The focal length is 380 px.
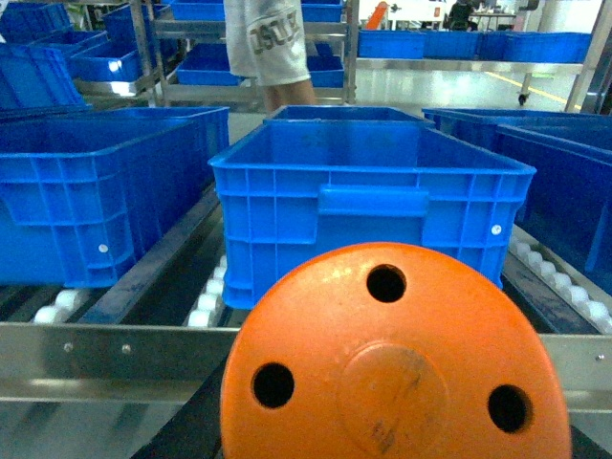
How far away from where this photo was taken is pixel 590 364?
1.254 feet

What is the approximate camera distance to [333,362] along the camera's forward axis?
0.070 meters

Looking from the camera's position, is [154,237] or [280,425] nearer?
[280,425]

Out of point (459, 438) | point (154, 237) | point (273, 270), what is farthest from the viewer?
point (154, 237)

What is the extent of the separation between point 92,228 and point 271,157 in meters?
0.391

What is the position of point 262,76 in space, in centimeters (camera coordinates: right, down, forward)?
(-13.5, -43.3, 102.9)

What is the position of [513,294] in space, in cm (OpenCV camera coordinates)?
(24.5, 6.9, 46.4)

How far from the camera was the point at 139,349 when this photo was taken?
37.8cm

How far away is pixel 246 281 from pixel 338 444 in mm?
360

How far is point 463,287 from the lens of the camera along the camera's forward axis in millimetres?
75

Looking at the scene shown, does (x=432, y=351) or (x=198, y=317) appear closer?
(x=432, y=351)

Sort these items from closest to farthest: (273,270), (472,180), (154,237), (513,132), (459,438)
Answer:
(459,438) < (472,180) < (273,270) < (154,237) < (513,132)

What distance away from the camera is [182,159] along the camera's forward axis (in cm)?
70.6

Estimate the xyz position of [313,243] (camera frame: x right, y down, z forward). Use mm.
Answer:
(0, 6, 393)

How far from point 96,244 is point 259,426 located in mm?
454

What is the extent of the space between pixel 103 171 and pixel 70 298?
16.1cm

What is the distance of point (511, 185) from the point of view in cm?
36.9

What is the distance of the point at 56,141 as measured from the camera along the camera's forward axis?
804 mm

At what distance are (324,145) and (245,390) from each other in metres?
0.733

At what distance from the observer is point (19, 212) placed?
42.5cm

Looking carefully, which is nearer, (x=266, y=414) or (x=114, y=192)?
(x=266, y=414)

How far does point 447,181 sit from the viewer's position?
0.368 m
